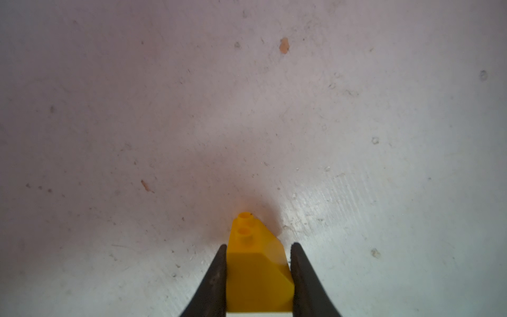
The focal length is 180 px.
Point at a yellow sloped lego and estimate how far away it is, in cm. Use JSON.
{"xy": [259, 288], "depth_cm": 6.9}
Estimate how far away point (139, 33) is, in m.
0.092
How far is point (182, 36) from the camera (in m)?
0.094
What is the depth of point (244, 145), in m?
0.102
